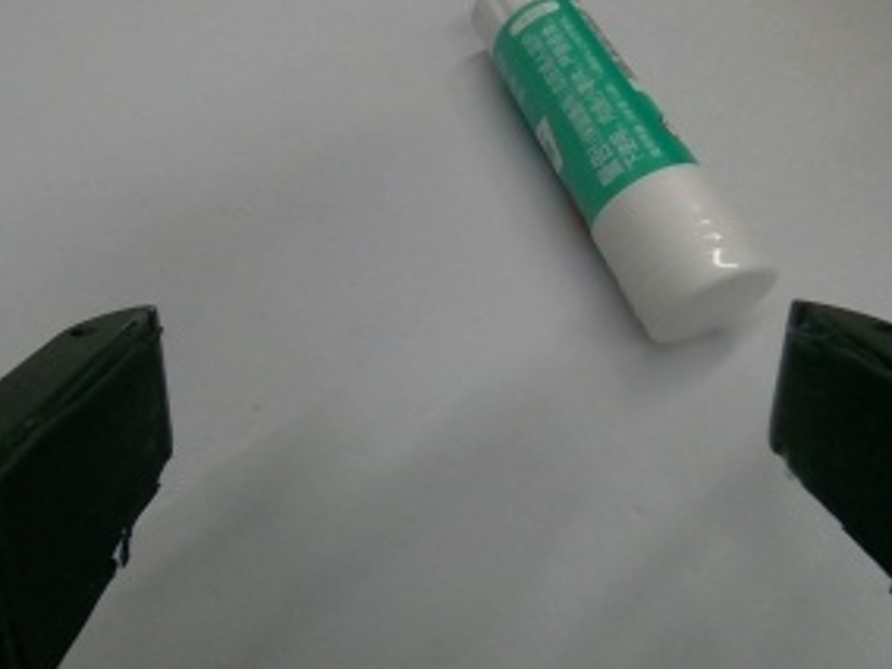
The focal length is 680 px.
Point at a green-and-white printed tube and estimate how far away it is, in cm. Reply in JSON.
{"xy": [689, 265], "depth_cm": 12.4}
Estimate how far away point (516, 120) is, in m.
0.172
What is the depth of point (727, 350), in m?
0.140
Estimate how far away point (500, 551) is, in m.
0.118
